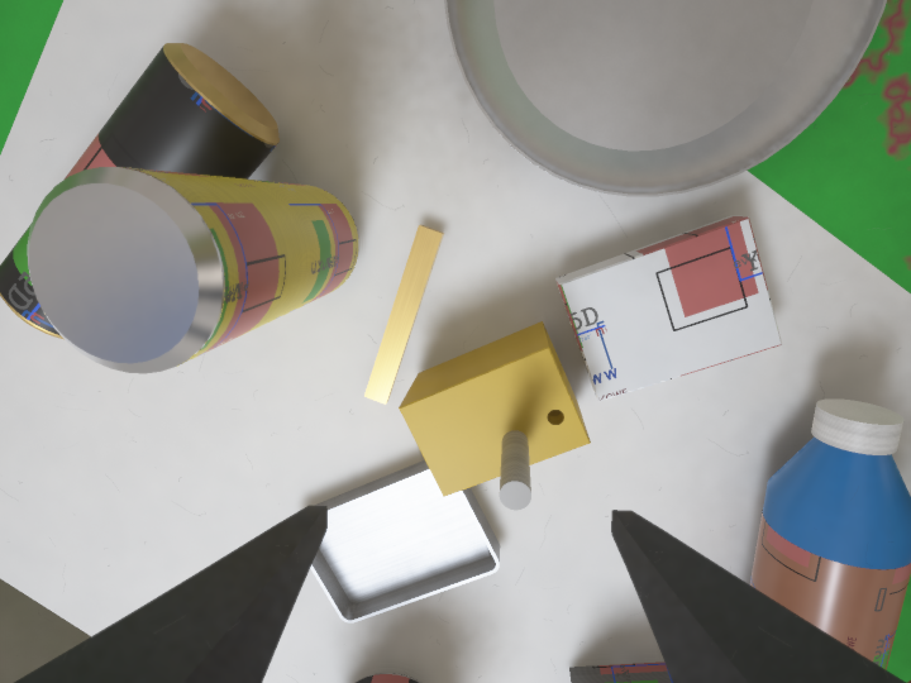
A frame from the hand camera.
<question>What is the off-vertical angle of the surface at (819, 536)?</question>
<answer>49°</answer>
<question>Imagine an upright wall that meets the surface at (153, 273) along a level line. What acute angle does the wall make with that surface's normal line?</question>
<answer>0°</answer>
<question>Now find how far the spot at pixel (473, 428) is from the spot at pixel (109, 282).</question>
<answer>14.0 cm</answer>
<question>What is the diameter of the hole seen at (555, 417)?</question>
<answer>0.7 cm</answer>
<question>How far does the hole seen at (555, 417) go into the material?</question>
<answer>1.0 cm</answer>
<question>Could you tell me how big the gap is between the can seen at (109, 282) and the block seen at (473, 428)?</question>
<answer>5.7 cm</answer>
